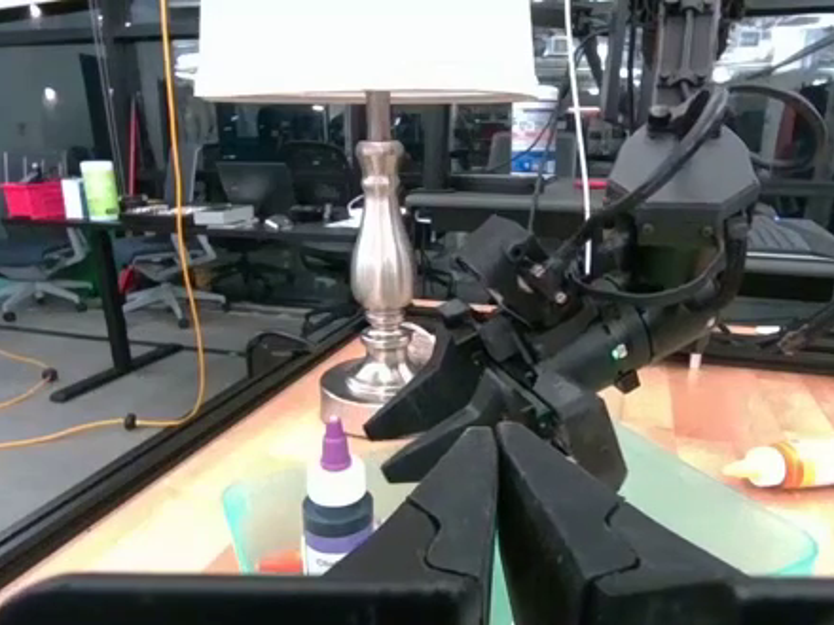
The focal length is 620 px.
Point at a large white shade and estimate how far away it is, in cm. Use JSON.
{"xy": [290, 50], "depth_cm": 47.2}
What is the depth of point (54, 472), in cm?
175.7
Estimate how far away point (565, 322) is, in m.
0.33
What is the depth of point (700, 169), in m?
0.28
